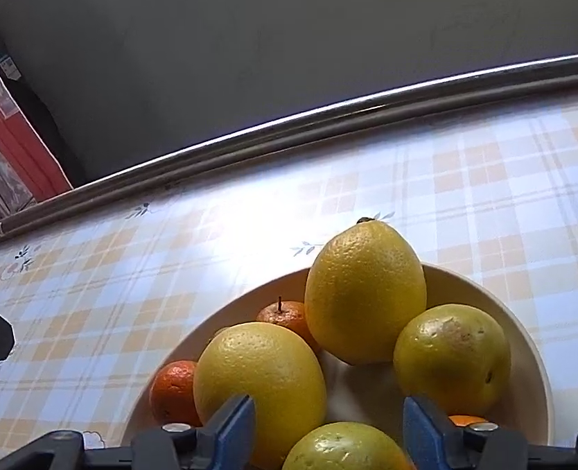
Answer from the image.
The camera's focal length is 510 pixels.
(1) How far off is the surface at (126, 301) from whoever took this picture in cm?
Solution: 38 cm
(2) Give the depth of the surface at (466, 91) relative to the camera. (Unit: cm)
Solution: 39 cm
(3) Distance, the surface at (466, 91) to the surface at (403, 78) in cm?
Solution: 108 cm
